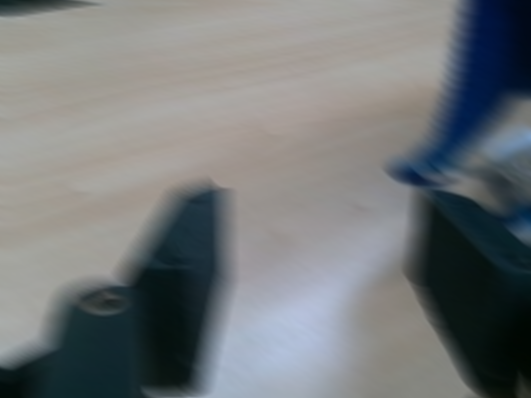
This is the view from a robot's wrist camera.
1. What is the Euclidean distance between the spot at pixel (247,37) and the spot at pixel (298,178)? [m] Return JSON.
{"value_m": 0.131}
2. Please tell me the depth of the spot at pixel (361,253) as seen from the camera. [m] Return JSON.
{"value_m": 0.196}
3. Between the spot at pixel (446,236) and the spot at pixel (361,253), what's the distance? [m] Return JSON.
{"value_m": 0.110}
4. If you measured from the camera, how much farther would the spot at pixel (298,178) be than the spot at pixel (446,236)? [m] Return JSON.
{"value_m": 0.136}
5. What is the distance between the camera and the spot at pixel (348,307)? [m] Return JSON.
{"value_m": 0.179}
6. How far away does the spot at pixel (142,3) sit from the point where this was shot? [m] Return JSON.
{"value_m": 0.330}
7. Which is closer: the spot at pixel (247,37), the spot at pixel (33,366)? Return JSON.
{"value": "spot at pixel (33,366)"}
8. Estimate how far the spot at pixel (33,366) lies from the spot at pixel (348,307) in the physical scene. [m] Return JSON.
{"value_m": 0.134}
